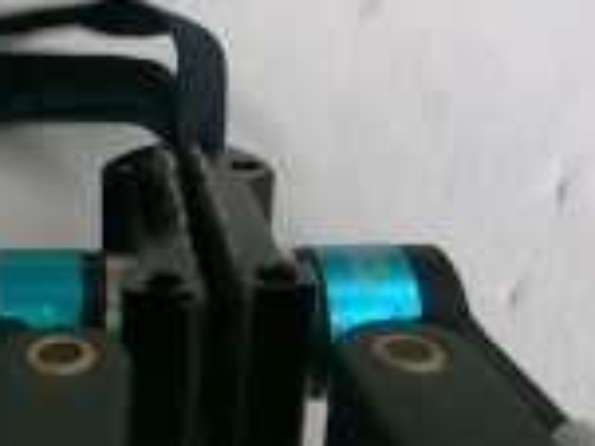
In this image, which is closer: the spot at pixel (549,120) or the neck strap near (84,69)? It's the neck strap near (84,69).
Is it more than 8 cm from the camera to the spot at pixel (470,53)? yes
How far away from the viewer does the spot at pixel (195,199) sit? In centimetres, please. Approximately 10.2 cm.
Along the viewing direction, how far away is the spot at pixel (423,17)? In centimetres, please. Maybe 15.3 cm.
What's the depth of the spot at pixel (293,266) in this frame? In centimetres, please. 8.3 cm.
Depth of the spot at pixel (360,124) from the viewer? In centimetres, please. 14.5 cm from the camera.
